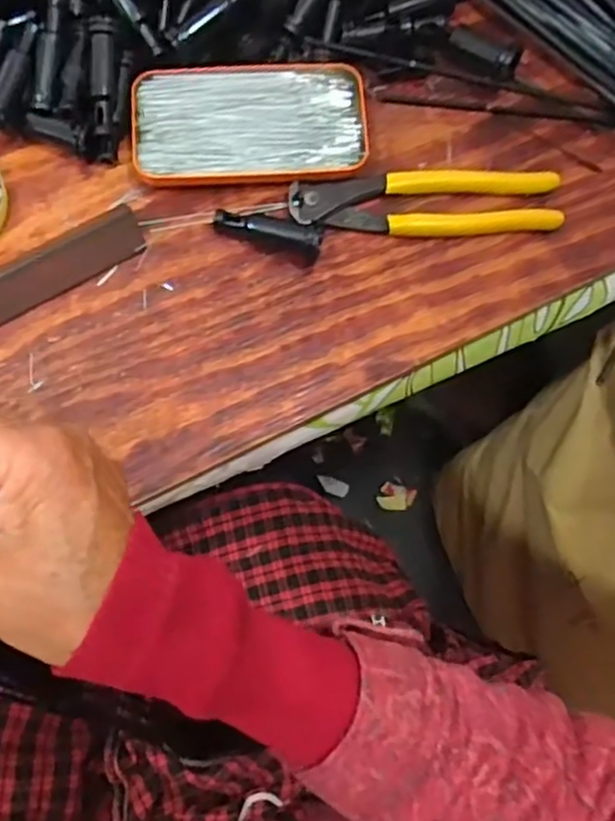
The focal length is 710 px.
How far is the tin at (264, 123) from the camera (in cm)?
45.0
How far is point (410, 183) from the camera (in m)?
0.436
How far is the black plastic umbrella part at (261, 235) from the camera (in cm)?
43.2
